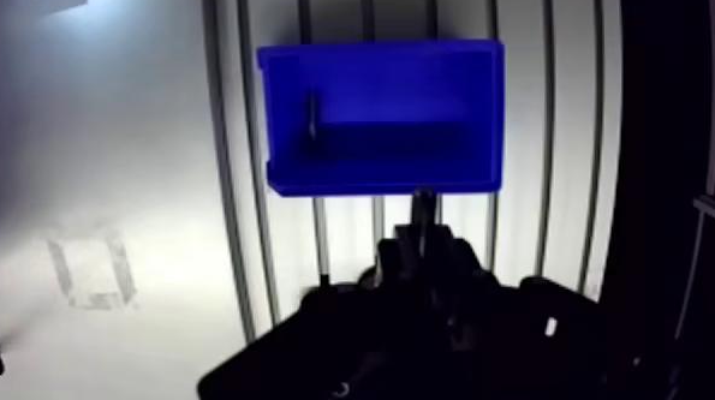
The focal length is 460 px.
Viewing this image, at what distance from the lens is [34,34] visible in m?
0.330

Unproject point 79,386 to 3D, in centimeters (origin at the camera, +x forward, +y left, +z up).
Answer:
(45.3, 33.5, -22.8)

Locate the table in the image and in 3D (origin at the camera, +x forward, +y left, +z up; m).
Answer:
[132, 148], at (0.363, 0.194, 0.045)

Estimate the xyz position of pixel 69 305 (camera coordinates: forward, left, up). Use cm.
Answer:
(41.5, 30.8, -11.4)

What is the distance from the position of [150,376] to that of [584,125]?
0.502 meters

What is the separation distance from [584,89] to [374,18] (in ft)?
0.621

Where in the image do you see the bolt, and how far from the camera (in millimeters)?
[313,117], 358 millimeters

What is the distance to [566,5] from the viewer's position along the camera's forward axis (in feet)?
1.098

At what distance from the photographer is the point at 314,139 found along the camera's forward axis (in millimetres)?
365

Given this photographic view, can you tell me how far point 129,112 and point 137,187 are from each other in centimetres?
6.8

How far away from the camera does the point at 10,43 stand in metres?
0.331

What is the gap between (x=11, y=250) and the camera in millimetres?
397

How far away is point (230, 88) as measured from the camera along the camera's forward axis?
361 mm

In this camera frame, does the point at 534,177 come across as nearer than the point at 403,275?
No

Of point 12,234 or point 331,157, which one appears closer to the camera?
point 331,157

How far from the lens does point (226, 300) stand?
408 mm

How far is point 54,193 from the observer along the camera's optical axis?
37.7cm

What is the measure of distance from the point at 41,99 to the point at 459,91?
375 millimetres

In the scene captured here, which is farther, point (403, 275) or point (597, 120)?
point (597, 120)

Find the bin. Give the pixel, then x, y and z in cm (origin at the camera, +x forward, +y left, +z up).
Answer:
[381,75], at (35.2, -1.9, 9.8)
